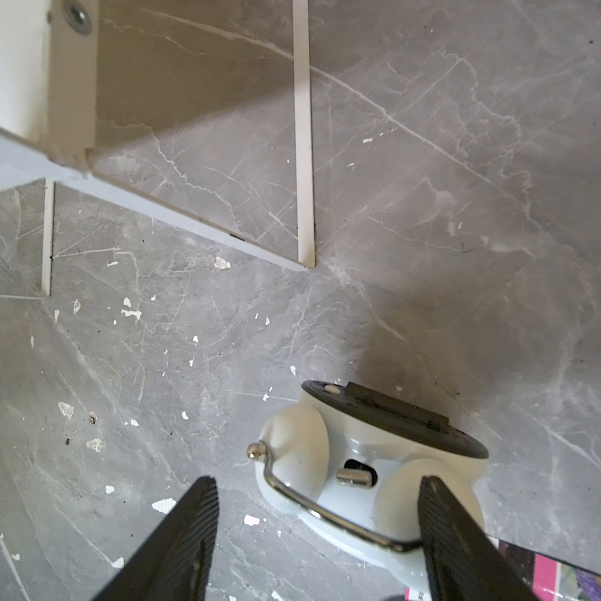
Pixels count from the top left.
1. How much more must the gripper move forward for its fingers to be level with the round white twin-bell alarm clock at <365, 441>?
about 2.0 centimeters
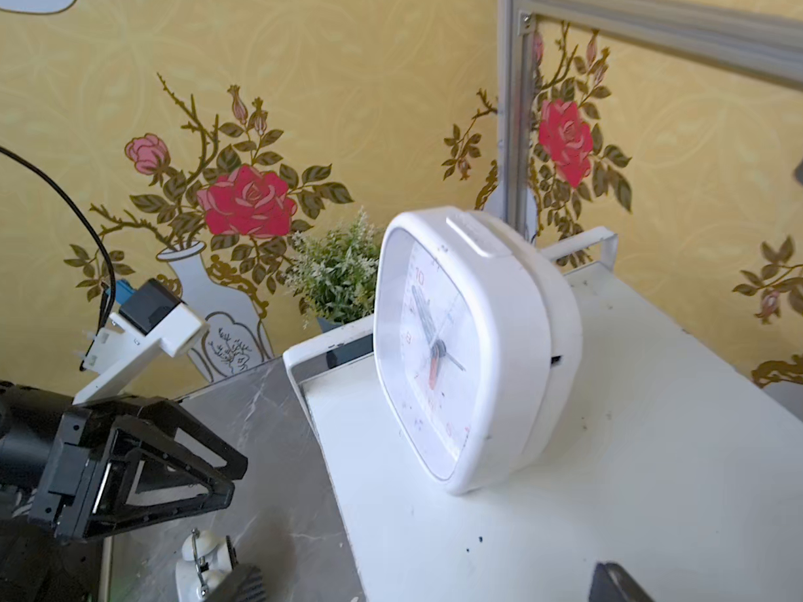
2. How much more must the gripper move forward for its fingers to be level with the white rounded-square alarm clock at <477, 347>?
about 5.4 centimeters
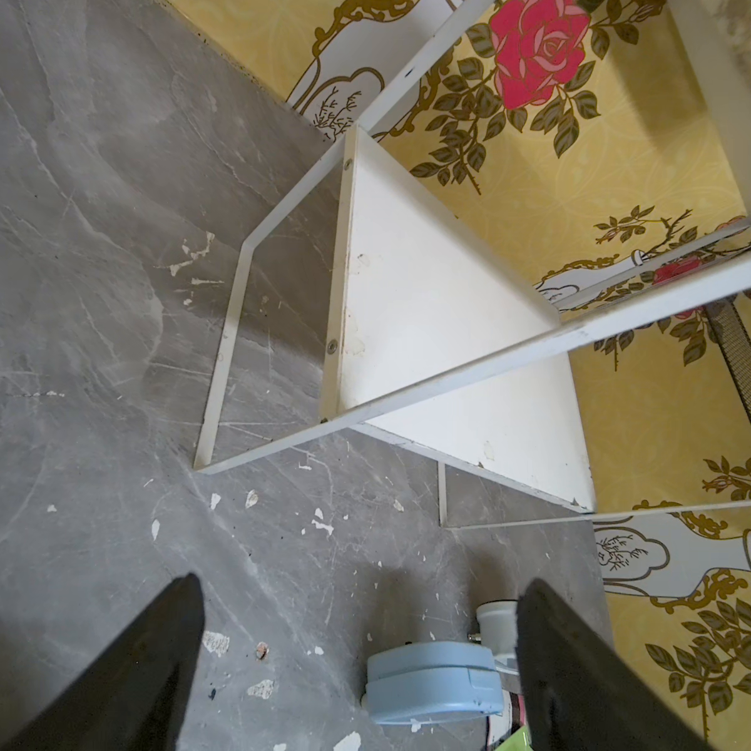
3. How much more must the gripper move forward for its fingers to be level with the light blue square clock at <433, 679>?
about 10.5 centimeters
